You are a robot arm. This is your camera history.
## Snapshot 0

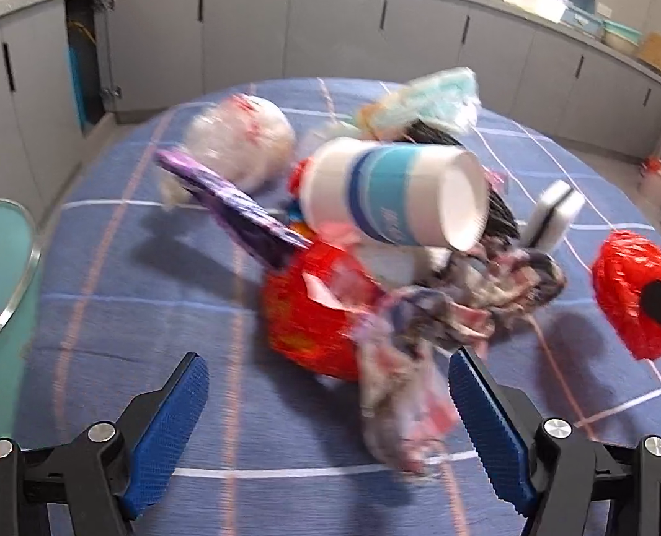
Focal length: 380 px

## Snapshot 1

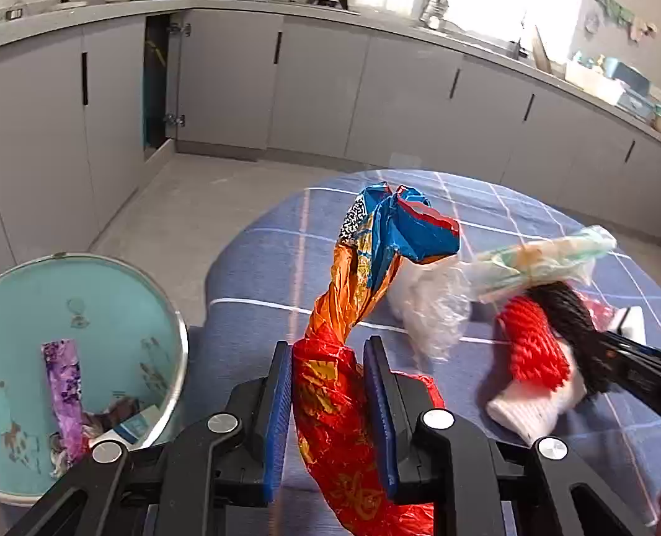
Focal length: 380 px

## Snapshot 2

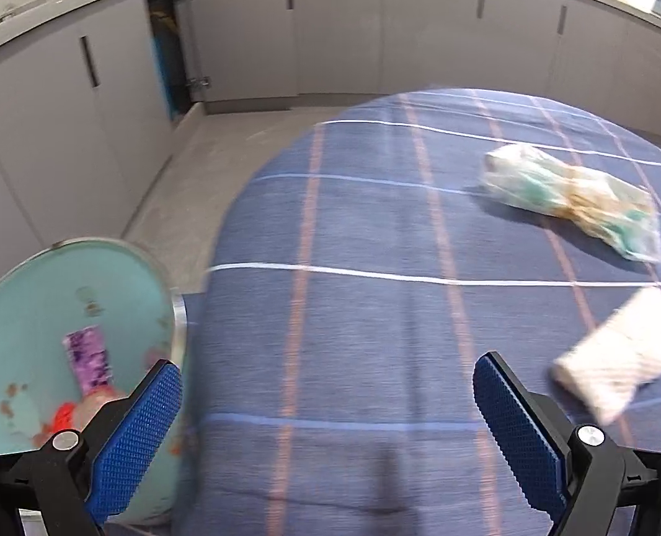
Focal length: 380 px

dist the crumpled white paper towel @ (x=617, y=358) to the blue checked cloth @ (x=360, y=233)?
approximately 17.5 cm
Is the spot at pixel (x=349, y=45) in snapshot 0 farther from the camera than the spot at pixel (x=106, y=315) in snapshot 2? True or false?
true
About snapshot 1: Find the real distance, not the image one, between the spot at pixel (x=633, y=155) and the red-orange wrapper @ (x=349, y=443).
approximately 257.8 cm
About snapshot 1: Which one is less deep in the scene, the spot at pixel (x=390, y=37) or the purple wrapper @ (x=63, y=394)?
the purple wrapper @ (x=63, y=394)
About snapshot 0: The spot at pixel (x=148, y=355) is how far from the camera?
approximately 16.7 cm
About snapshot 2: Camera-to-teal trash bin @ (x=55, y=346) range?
approximately 29.5 cm
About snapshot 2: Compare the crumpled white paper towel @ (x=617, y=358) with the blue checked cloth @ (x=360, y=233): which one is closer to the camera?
the crumpled white paper towel
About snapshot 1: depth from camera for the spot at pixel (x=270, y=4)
approximately 132.6 cm
